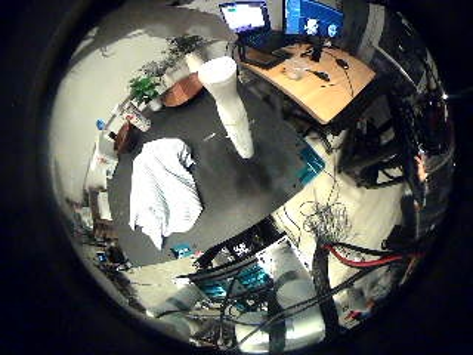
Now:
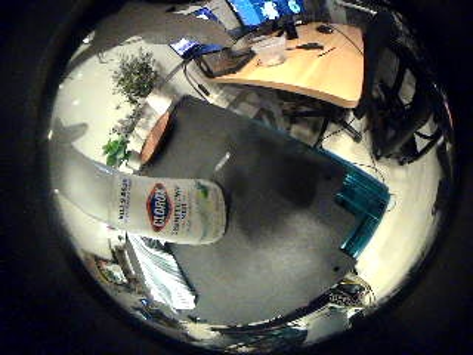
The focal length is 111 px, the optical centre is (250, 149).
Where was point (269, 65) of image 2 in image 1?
[289, 77]
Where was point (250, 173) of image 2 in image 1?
[264, 132]
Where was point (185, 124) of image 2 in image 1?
hidden
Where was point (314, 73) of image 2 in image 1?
[312, 96]
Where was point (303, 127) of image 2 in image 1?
[292, 125]
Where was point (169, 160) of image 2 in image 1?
[201, 111]
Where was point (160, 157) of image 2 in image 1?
[188, 106]
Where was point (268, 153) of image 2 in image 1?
[274, 126]
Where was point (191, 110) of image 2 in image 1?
hidden
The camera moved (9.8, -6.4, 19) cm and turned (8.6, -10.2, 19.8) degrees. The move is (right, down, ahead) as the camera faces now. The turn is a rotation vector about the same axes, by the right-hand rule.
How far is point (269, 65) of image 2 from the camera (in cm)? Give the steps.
Same point in image 1: (289, 77)
Lens distortion: too large to triangulate
Depth by eye ≈ 31.9 cm
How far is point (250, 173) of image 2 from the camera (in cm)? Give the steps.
Same point in image 1: (264, 132)
Lens distortion: small
Without the rotation = (264, 132) rotated by (-8.6, 10.2, -19.8) degrees = (280, 141)
Shift in y = 141 - 173 = -32 px
Pixels from centre = 141 - 149 = -8 px
Depth = (focal length * move down - pixels from centre * move ahead) / shift = (111 * (-6.4) - (-8) * 19) / (-32) = (-710.4 - (-152)) / (-32) = -558.4 / (-32) = 17.4 cm
